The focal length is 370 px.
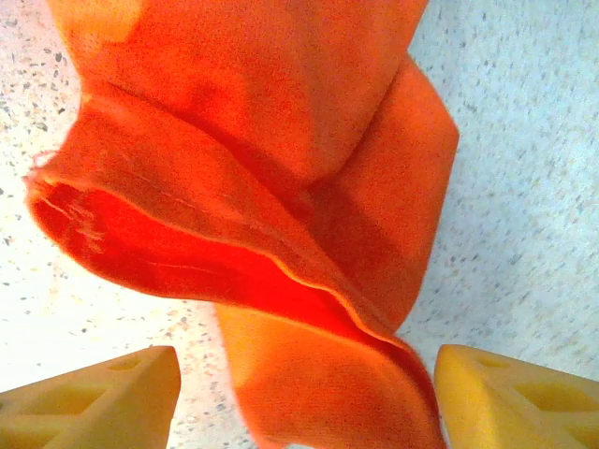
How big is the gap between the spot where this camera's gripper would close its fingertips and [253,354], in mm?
79

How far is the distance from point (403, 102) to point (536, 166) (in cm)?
12.0

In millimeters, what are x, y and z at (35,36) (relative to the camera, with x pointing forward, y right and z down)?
(185, -136, -98)

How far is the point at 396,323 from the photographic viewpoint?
0.194 meters

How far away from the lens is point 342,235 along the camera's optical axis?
182 mm

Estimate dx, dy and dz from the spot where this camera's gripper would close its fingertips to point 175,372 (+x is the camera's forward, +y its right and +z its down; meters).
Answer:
(0.001, -0.034, 0.003)

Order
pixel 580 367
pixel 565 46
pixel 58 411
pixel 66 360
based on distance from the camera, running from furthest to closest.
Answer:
pixel 565 46, pixel 580 367, pixel 66 360, pixel 58 411

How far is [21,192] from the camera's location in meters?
0.172

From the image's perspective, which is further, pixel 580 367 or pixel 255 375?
pixel 580 367

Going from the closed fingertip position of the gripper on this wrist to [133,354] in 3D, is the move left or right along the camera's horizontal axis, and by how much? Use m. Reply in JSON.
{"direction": "left", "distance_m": 0.041}

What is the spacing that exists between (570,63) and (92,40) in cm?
31.3

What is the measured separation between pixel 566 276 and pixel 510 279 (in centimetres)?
4.4

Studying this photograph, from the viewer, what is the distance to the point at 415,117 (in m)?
0.194

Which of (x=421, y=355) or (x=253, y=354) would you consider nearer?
(x=253, y=354)

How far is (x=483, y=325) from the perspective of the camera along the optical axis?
21.5cm

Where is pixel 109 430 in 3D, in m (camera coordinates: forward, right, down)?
(0.064, -0.033, 0.036)

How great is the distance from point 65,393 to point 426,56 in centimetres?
25.7

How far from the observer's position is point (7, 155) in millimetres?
173

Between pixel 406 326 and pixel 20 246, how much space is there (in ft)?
0.650

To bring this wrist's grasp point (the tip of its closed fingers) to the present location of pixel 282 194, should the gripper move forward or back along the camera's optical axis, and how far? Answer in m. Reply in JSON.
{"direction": "forward", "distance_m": 0.060}

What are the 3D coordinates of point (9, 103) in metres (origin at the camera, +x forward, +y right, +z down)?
(0.177, -0.142, -0.061)

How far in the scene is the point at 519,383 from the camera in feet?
0.229

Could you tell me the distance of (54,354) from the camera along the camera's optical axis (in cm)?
16.4

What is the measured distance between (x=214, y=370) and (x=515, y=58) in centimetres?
28.2

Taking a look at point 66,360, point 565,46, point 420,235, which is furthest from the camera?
point 565,46

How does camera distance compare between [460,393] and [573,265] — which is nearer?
[460,393]

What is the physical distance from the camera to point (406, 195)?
0.631 ft
